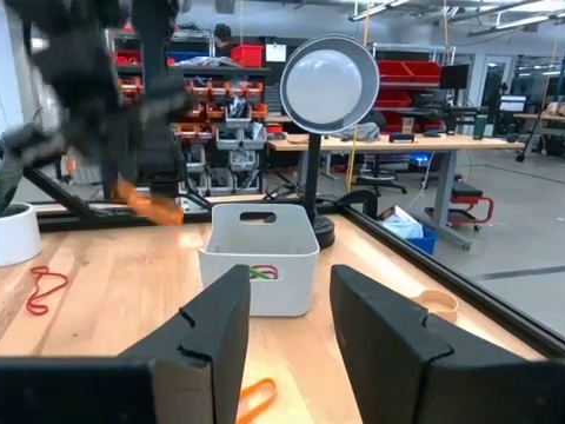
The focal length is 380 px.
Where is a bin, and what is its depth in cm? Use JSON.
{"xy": [271, 245], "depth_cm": 60.0}
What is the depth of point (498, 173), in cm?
505.3
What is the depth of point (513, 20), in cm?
489.4
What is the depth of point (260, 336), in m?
0.405
